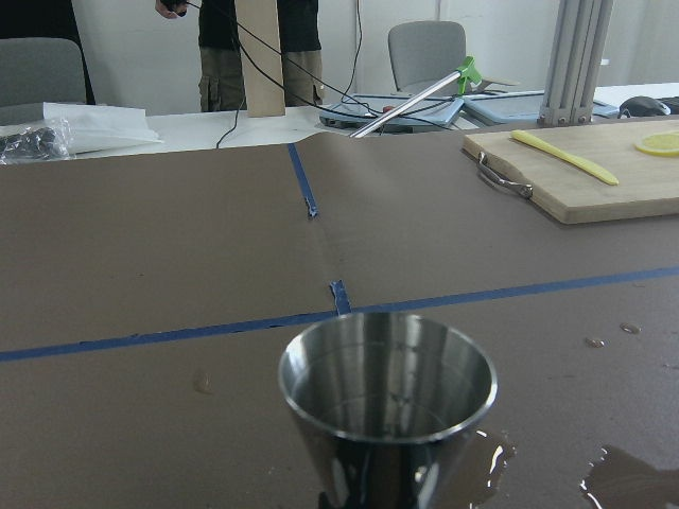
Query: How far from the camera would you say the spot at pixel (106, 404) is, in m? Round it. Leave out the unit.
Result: 0.26
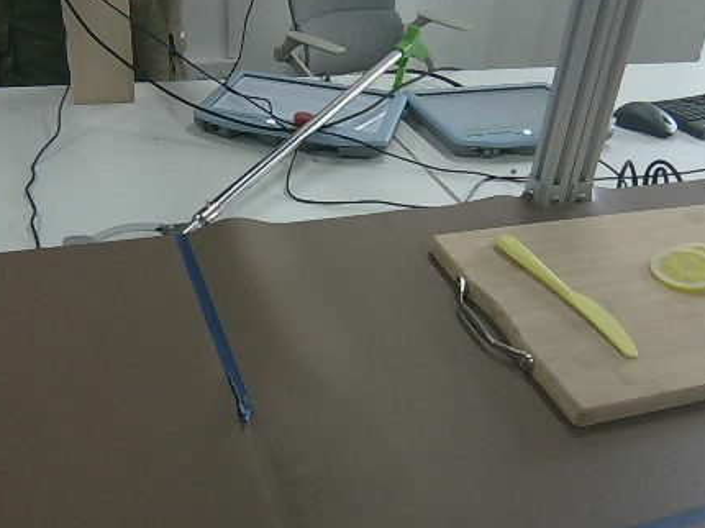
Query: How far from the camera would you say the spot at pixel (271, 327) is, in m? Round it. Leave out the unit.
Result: 0.58
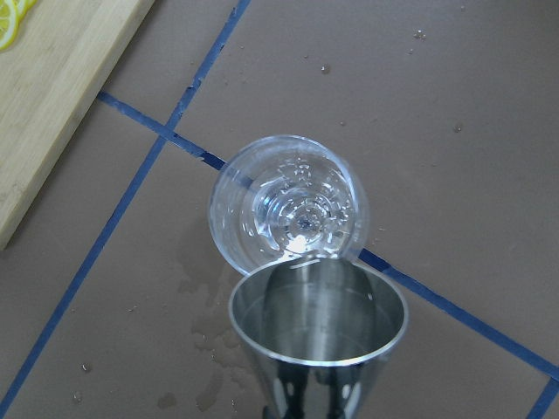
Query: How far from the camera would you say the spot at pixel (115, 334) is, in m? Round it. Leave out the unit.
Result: 0.38
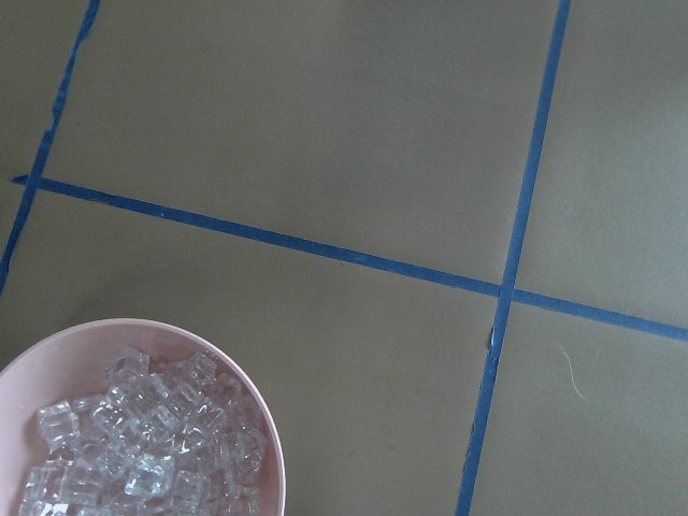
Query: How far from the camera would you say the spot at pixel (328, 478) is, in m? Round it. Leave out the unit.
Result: 0.38
